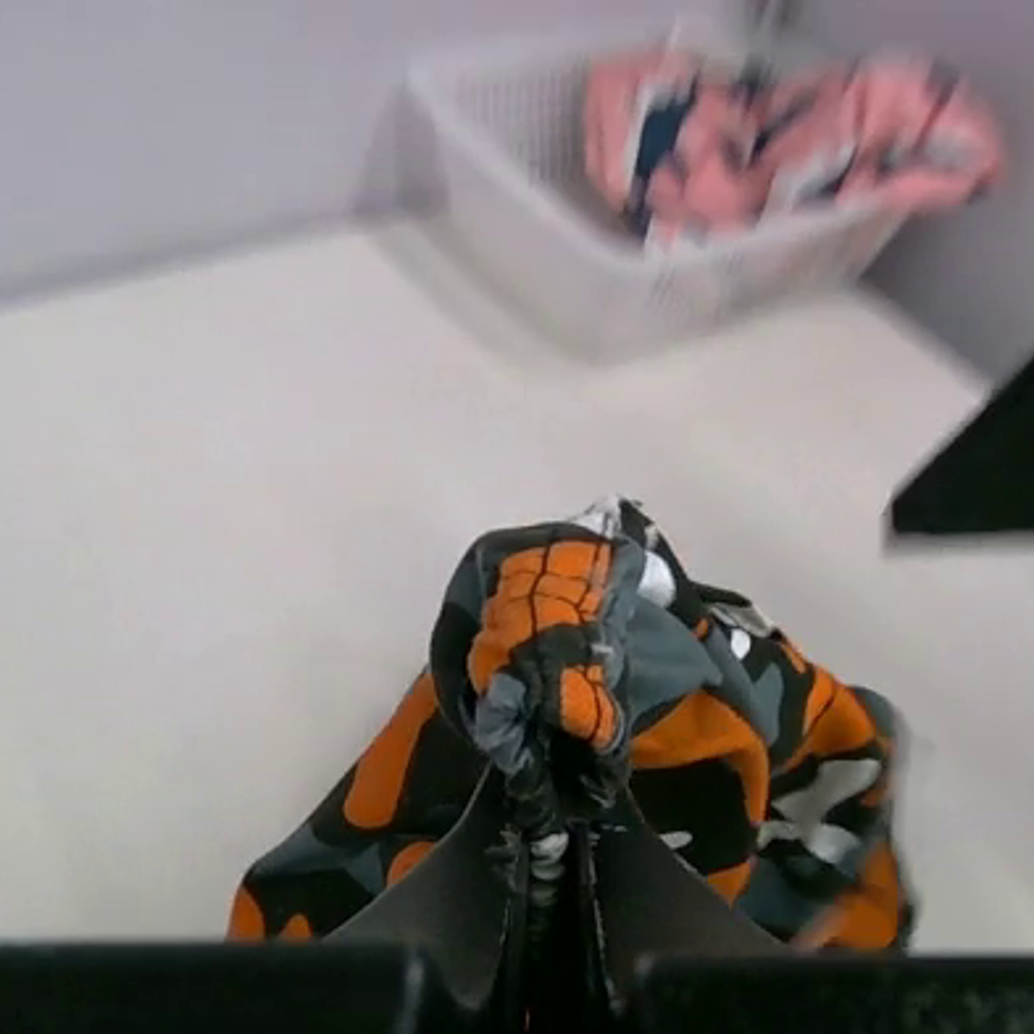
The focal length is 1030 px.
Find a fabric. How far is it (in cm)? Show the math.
Pixel: (698, 151)
Edges: (584, 155), (986, 108)
Apparent size = √((986 - 584)² + (155 - 108)²) = 405 px
Real size ≈ 28.6 cm
Distance = focal length · real size / apparent size = 1030 · 28.6 / 405 = 72.7 cm
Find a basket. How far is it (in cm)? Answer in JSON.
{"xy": [522, 209], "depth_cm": 65.4}
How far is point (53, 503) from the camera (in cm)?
55.0
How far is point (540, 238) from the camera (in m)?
0.656
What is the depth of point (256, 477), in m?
0.586
